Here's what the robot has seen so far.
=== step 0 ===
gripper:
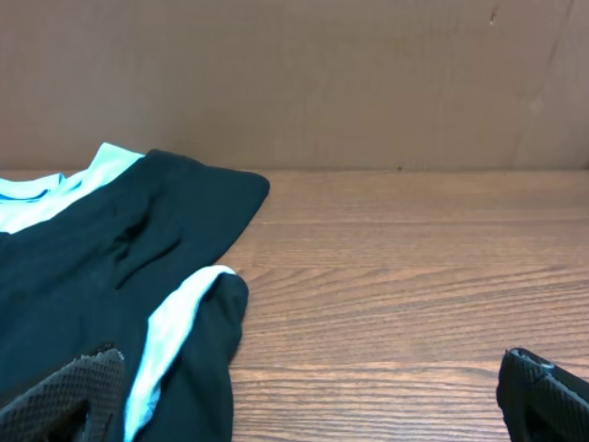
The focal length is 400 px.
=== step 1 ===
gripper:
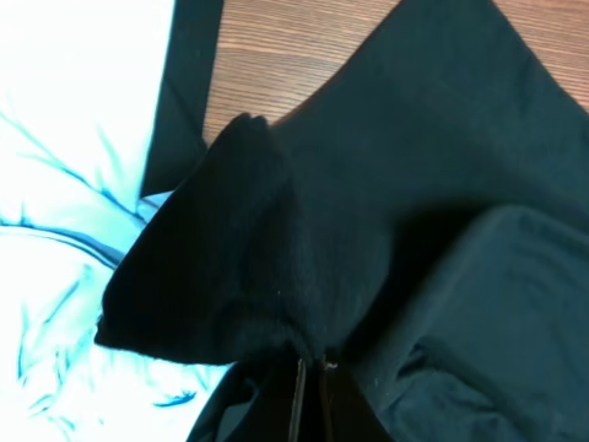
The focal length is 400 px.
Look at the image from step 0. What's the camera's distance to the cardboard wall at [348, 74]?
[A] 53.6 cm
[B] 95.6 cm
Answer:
[A]
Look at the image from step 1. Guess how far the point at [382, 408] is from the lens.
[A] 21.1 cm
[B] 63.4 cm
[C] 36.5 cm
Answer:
[C]
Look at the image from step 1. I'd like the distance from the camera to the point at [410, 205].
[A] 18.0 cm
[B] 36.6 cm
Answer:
[B]
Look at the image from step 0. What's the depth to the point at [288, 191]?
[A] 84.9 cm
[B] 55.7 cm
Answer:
[B]
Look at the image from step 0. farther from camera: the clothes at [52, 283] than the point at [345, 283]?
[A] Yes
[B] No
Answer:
[B]
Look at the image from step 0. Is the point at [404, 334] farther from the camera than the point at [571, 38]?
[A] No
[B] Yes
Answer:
[A]
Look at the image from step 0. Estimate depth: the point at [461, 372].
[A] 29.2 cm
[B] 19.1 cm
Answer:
[A]
